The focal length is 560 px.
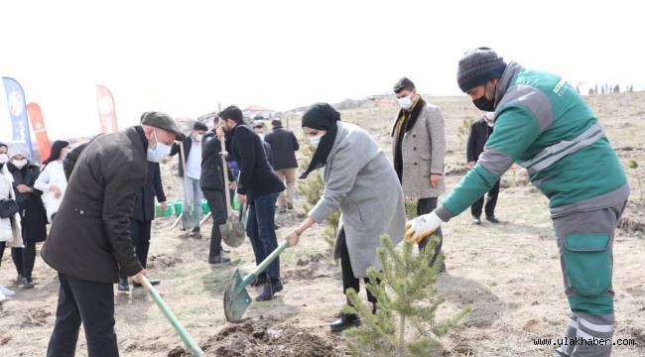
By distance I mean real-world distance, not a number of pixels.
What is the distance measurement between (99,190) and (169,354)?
147cm

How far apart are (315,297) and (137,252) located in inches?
79.8

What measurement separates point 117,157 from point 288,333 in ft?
5.84

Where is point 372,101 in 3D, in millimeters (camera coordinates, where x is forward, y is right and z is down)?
(69312, 6236, -9570)

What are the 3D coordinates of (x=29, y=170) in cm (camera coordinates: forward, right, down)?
(661, -348, -10)

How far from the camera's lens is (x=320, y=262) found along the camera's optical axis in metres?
6.57

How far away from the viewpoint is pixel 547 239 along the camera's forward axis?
667 cm

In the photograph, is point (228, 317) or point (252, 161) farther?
point (252, 161)

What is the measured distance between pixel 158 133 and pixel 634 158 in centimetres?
1208

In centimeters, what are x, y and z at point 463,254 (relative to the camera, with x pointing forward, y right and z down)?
(634, 161, 86)

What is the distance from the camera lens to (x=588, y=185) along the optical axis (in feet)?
8.29

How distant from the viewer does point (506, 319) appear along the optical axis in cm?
416

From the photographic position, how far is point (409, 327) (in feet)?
13.6

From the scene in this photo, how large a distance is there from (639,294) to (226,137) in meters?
3.96

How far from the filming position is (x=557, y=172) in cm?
259

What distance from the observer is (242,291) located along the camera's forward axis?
13.3 ft

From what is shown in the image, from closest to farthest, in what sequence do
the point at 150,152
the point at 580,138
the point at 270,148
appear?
the point at 580,138, the point at 150,152, the point at 270,148

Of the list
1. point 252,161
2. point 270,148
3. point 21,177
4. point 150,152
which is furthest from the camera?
point 270,148

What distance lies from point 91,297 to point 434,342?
7.25 feet

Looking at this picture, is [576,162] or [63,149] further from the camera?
[63,149]

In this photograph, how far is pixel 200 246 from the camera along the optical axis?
8.27 metres

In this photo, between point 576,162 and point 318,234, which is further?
point 318,234

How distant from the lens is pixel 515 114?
8.09 feet
